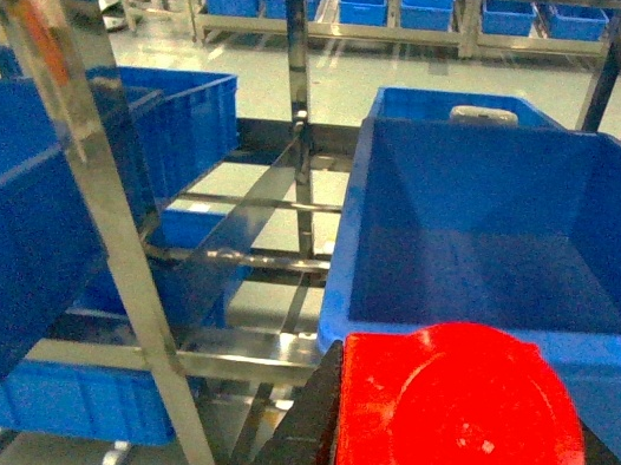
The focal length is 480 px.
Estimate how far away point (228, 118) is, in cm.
105.2
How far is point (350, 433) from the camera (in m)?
0.063
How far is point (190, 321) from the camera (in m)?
0.516
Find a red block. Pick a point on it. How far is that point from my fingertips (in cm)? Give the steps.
Where the fingertips would meet: at (419, 355), depth ~ 10.1 cm
Red block: at (457, 426), depth ~ 6.3 cm
Ahead = object depth - fingertip depth = 6.3 - 10.1 = -3.8 cm
Right of the fingertips ~ 0.2 cm
Down from the fingertips ~ 0.1 cm
Straight-line distance = sqrt(ahead**2 + right**2 + down**2) = sqrt((-3.8)**2 + 0.2**2 + 0.1**2) = 3.8 cm
